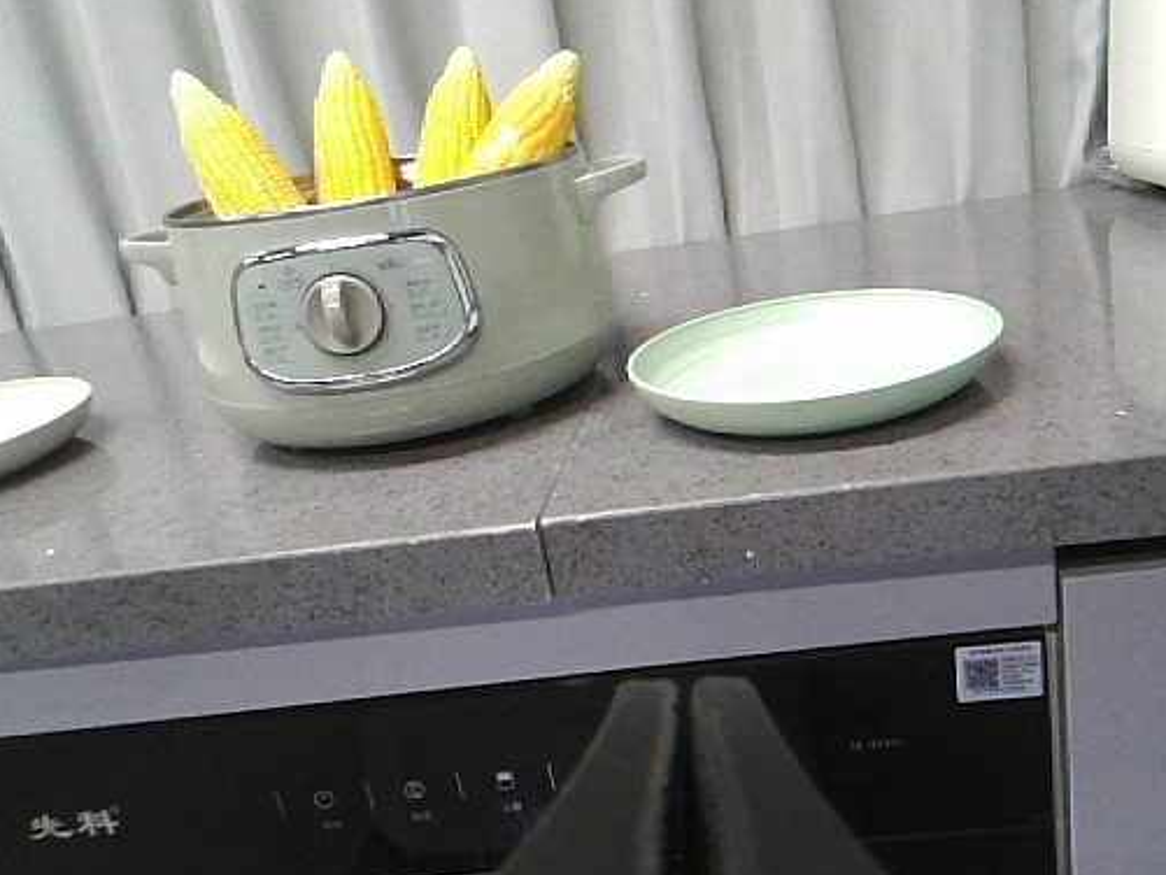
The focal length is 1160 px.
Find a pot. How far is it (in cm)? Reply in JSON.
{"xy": [373, 301], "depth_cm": 57.0}
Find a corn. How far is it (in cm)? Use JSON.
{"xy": [352, 145], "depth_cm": 72.9}
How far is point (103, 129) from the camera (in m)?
1.121
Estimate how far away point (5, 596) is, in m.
0.542
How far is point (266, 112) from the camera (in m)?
1.081
